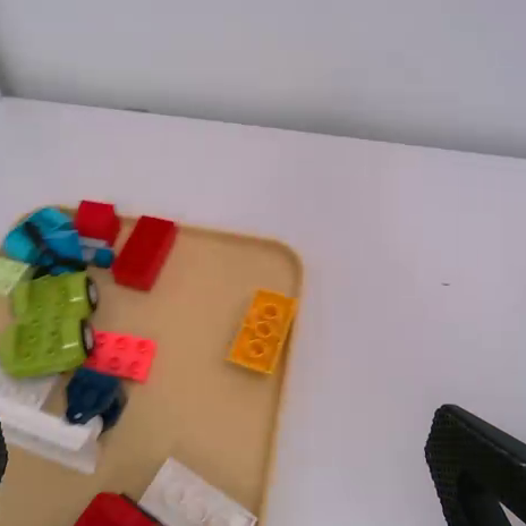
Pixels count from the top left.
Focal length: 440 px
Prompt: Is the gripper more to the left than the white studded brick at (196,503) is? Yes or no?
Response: No.

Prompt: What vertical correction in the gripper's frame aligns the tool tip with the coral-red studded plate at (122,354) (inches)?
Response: Move 4.9 in down.

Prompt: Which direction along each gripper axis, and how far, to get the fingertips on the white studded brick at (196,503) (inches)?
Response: Shift 0.4 in left, 6.6 in down and 4.1 in forward.

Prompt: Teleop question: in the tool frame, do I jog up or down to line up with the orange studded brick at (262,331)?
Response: It's down.

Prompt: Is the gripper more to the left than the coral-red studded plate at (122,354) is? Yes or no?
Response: No.

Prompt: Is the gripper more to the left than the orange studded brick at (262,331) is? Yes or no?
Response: Yes.

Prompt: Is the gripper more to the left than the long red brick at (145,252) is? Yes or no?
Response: No.

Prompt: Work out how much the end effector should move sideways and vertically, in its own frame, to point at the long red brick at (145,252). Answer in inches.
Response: Aligning the claw with the long red brick at (145,252) in the end effector's frame takes 2.3 in left and 3.0 in down.

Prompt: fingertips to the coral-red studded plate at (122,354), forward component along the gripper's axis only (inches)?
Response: It's 7.7 in.

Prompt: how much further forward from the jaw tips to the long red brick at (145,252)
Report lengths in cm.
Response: Roughly 26.8 cm.

